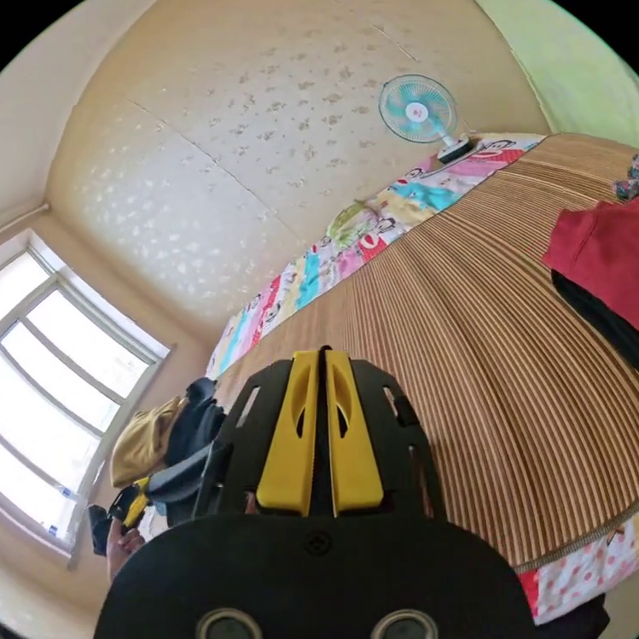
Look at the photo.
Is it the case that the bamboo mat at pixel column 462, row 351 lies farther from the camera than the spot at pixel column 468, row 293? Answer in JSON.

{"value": false}

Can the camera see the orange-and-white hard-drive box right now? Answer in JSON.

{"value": false}

